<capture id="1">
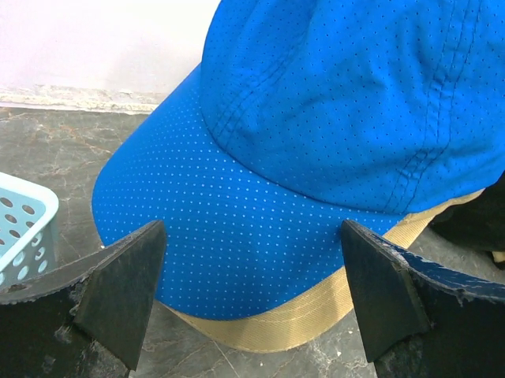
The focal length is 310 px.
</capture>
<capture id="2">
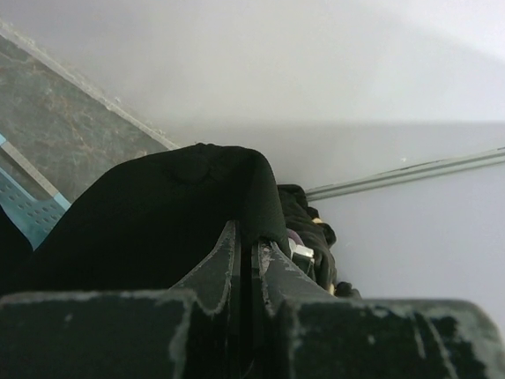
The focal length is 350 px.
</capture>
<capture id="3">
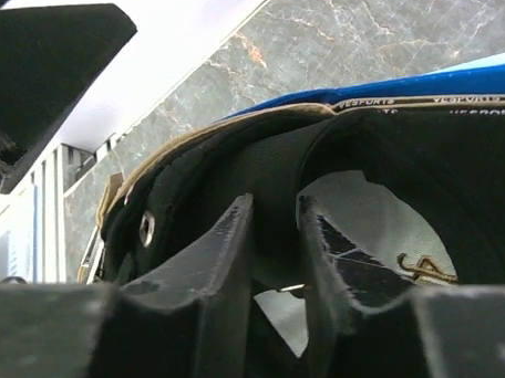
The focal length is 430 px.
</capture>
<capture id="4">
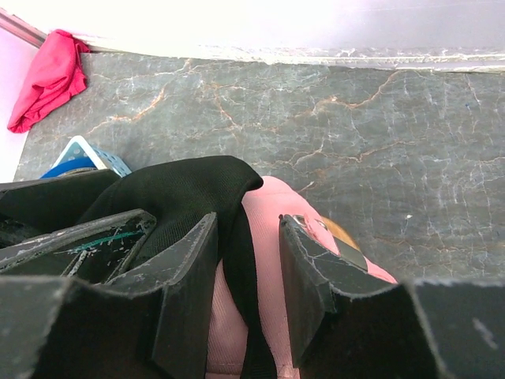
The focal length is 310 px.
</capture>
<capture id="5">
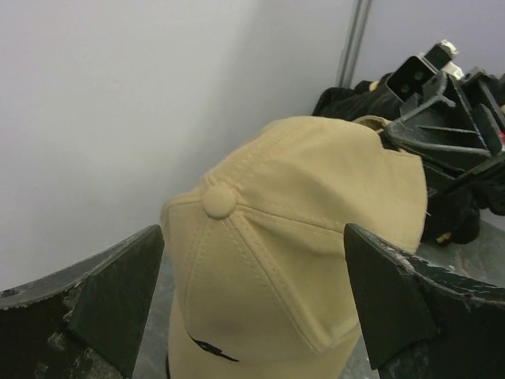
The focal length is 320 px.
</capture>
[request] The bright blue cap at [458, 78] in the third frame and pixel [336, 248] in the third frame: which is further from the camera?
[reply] the bright blue cap at [458, 78] in the third frame
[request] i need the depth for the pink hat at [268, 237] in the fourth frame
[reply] 148 millimetres
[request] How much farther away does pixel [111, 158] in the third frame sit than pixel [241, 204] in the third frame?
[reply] 385 millimetres
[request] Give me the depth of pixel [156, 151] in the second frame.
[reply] 715 millimetres
